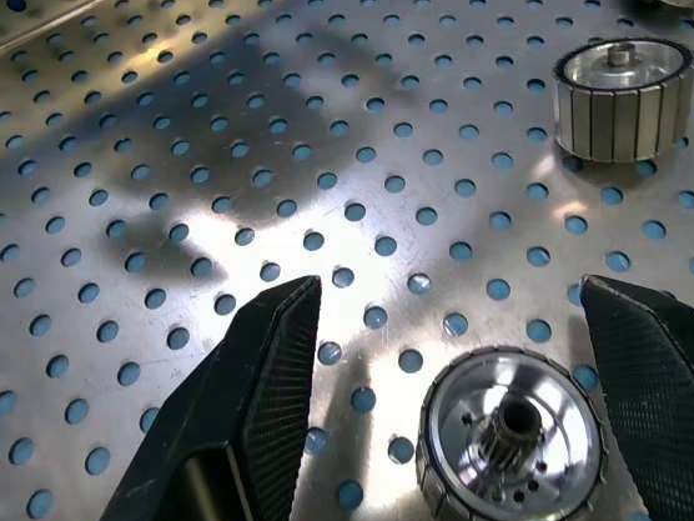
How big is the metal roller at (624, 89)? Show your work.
Physical size ≈ 3.4 cm
Opposite edges: (622, 39), (628, 161)
Size in the image = sqrt((628 - 622)^2 + (161 - 39)^2) = 122 px
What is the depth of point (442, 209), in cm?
14.6
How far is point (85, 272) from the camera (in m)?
0.143
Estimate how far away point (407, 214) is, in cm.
14.6
